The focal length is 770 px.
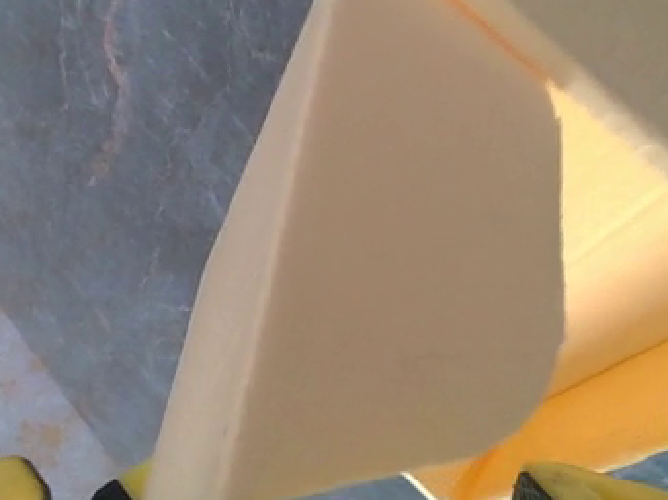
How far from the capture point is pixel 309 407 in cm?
8.8

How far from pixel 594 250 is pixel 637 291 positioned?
1.3 cm

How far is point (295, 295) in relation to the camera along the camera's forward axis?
9.4 centimetres

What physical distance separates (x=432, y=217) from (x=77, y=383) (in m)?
0.602

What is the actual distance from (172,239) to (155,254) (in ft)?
0.091

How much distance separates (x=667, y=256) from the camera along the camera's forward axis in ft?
0.575

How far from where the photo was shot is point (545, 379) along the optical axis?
0.100 m

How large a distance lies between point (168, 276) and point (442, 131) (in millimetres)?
284

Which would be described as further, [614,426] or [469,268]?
[614,426]

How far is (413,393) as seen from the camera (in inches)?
3.65

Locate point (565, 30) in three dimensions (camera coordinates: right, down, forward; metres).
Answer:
(0.036, -0.034, 0.122)

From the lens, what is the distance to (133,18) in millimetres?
262

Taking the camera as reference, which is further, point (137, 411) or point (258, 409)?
point (137, 411)

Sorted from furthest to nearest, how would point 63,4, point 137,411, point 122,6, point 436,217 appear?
point 137,411
point 63,4
point 122,6
point 436,217

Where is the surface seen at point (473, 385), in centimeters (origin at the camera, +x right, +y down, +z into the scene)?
(1.7, 1.6, 9.6)

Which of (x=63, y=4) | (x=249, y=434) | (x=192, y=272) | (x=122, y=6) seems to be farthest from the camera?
(x=192, y=272)

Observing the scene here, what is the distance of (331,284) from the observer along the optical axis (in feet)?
0.314

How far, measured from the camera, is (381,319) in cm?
9.6

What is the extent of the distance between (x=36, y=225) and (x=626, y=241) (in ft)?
1.274

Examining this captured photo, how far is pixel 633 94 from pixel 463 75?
0.026 meters

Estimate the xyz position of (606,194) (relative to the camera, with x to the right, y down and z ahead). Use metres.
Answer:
(0.060, -0.013, 0.175)

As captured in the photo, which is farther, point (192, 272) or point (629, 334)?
point (192, 272)

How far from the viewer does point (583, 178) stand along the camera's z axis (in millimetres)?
176
